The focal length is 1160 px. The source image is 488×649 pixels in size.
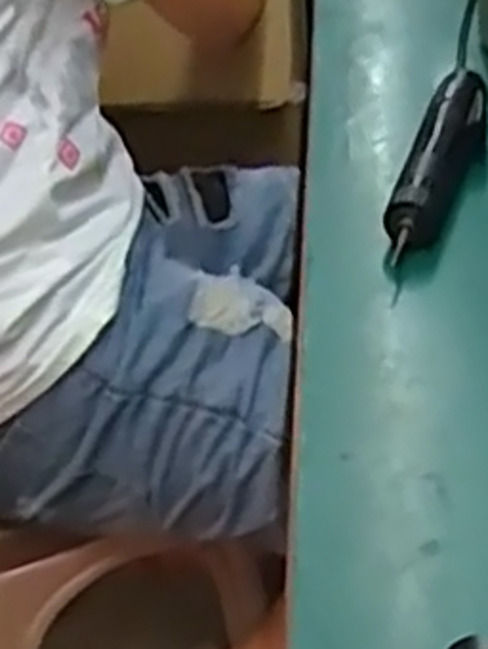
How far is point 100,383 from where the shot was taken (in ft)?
2.800

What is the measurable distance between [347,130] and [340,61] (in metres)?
0.106

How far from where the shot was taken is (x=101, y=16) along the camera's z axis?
900mm

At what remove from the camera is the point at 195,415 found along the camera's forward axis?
2.823ft

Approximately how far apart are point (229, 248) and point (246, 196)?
59 mm

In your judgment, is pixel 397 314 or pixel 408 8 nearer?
pixel 397 314

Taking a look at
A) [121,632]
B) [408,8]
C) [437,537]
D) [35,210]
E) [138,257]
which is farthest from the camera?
[121,632]

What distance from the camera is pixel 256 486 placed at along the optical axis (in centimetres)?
87.5

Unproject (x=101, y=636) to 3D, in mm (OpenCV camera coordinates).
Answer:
(-169, 371, 1378)

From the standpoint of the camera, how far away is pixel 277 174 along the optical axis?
1167mm

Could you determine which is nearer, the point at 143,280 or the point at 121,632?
the point at 143,280

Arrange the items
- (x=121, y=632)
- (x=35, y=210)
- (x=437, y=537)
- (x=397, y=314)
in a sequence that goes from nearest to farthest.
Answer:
(x=437, y=537) → (x=397, y=314) → (x=35, y=210) → (x=121, y=632)

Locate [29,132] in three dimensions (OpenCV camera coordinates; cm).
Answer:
(-14.9, -13.3, 83.5)

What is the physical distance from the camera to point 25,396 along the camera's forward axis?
847 mm

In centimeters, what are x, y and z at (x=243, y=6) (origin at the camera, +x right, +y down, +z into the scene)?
(0.0, -27.9, 104.6)

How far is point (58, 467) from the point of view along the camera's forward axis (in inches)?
34.82

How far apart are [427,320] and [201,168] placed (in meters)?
0.541

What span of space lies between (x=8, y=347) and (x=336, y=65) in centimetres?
35.9

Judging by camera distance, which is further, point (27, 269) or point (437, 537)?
point (27, 269)

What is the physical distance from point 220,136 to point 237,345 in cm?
37.7

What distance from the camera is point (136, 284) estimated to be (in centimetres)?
87.8

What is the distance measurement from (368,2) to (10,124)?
0.380 metres

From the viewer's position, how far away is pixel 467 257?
2.299ft
